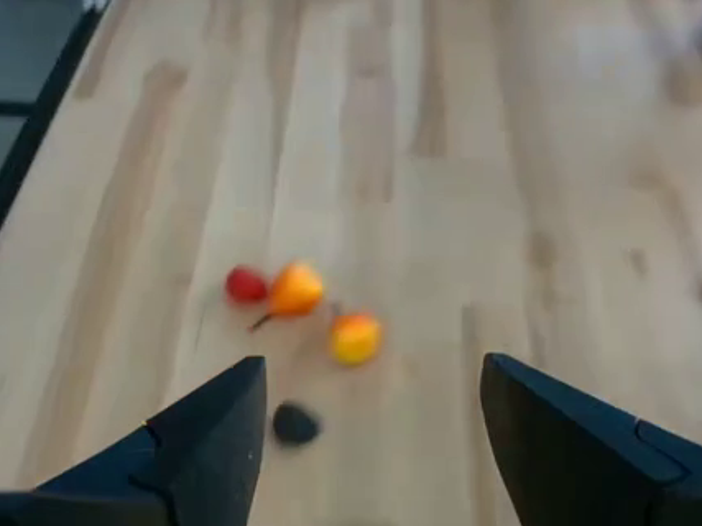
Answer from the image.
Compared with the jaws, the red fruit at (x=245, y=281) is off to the left.
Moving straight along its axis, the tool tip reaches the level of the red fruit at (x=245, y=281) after 21.8 cm.
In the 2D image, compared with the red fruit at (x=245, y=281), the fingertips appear lower.
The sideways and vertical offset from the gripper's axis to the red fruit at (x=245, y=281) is 6.7 cm to the left and 5.5 cm down.
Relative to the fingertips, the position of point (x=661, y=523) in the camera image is lower.
